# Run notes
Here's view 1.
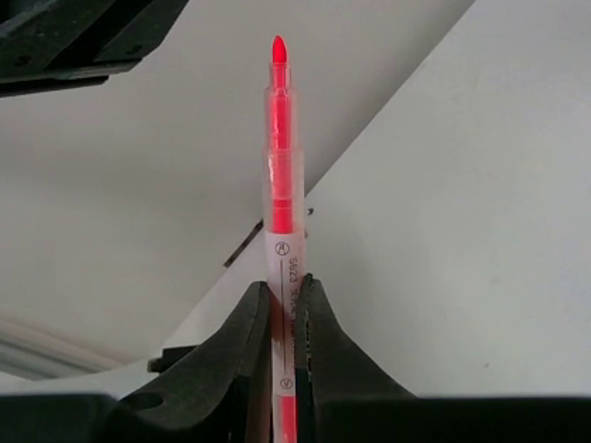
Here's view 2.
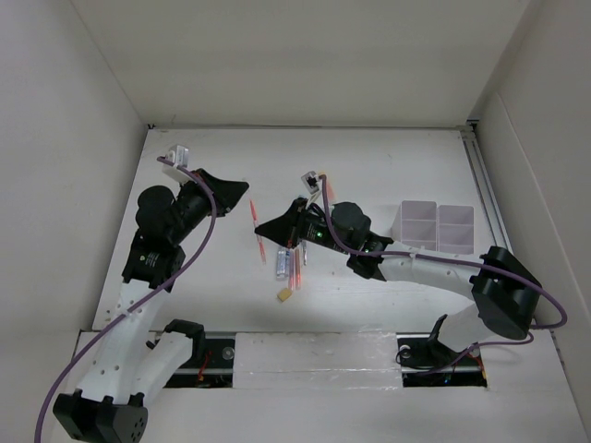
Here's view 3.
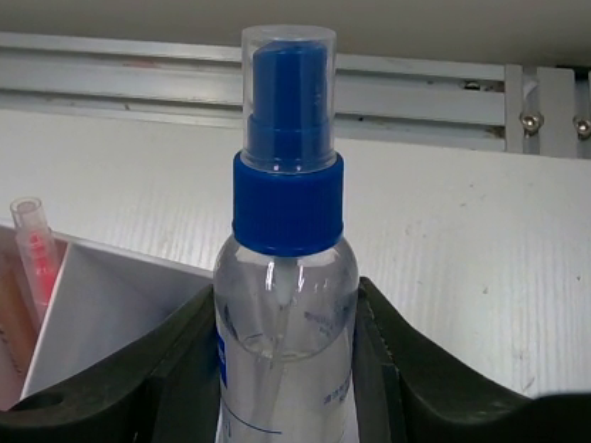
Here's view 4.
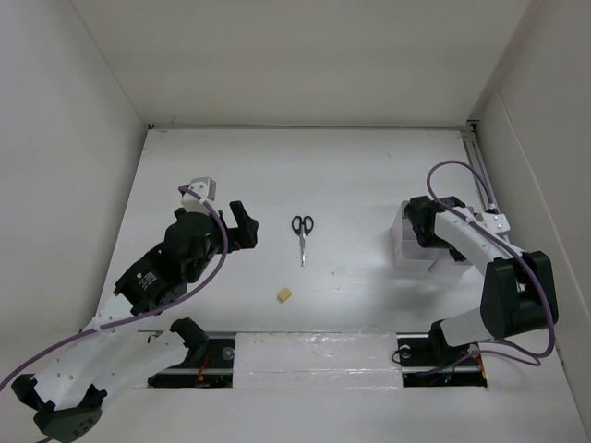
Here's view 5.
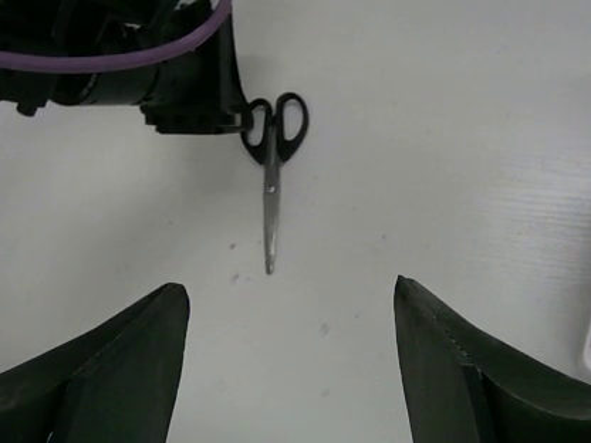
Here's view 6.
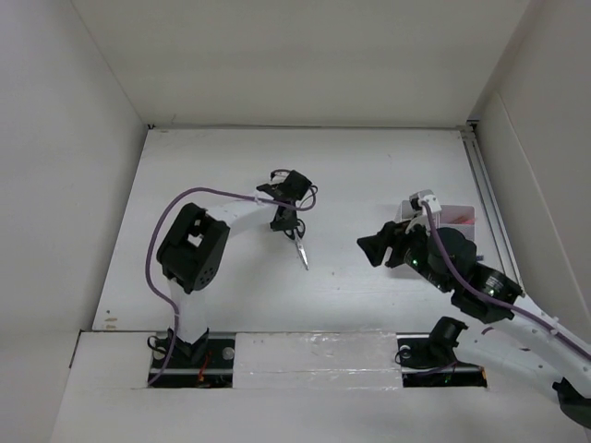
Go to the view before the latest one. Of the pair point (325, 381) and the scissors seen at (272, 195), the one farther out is the scissors seen at (272, 195).
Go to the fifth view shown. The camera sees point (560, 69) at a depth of 16.2 in.
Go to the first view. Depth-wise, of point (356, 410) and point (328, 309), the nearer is point (356, 410).
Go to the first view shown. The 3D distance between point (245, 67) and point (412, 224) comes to 9.7 in.
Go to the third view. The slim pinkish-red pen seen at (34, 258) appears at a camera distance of 6.2 in.
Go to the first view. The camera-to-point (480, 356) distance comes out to 15.3 in.
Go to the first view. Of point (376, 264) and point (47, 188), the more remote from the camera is point (47, 188).
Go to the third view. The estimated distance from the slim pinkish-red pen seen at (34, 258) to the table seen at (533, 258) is 8.7 in.
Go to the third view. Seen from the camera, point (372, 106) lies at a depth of 12.8 in.
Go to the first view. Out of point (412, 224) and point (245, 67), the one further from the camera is point (245, 67).
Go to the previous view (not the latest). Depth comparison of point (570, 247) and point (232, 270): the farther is point (232, 270).
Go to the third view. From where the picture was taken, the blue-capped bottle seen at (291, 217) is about 4.4 in away.
